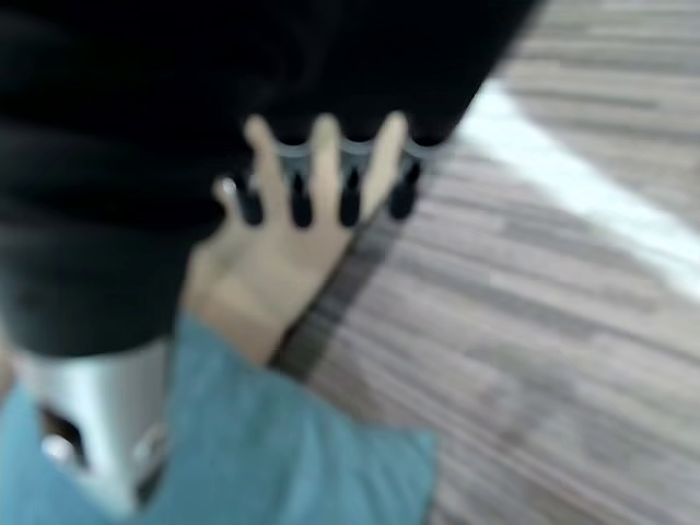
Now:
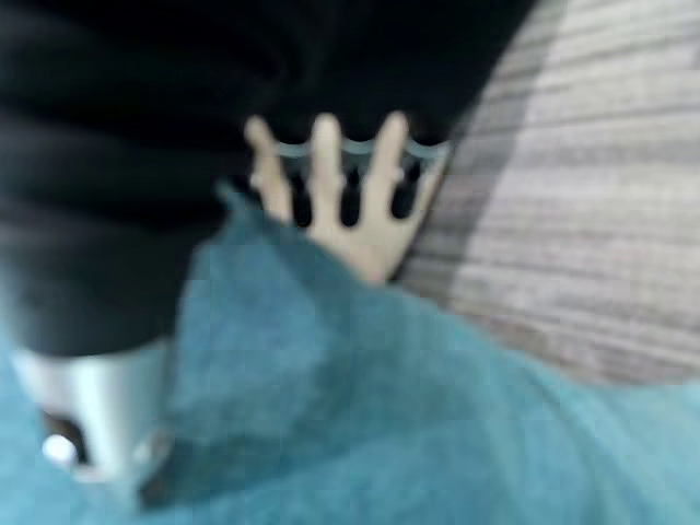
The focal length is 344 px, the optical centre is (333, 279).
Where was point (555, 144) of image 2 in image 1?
[412, 259]
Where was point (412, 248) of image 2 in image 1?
[312, 303]
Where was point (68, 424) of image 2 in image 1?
on the gripper
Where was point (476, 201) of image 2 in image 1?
[359, 282]
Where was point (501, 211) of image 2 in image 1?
[371, 295]
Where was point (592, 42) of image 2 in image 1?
[455, 192]
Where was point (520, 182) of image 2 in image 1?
[387, 278]
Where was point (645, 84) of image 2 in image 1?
[469, 239]
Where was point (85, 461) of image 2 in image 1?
on the gripper
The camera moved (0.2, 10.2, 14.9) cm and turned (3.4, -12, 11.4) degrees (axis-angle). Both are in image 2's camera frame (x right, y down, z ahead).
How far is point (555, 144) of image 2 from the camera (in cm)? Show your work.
In image 1: (412, 259)
Lens distortion: small
Corrected for the turn = (412, 259) rotated by (-3.4, 12, -11.4) degrees = (488, 255)
Parallax in y = 255 - 144 = 111 px
Pixels from centre = 255 - 279 = -24 px
Depth = (focal length * move down - pixels from centre * move ahead) / parallax = (344 * 10.2 - (-24) * 14.9) / 111 = (3508.8 - (-357.6)) / 111 = 3866.4 / 111 = 34.8 cm
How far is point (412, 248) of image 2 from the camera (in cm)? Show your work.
In image 1: (312, 303)
Lens distortion: small
Corrected for the turn = (312, 303) rotated by (-3.4, 12, -11.4) degrees = (391, 320)
Parallax in y = 320 - 248 = 72 px
Pixels from centre = 320 - 279 = 41 px
Depth = (focal length * move down - pixels from centre * move ahead) / parallax = (344 * 10.2 - 41 * 14.9) / 72 = (3508.8 - 610.9) / 72 = 2897.9 / 72 = 40.2 cm
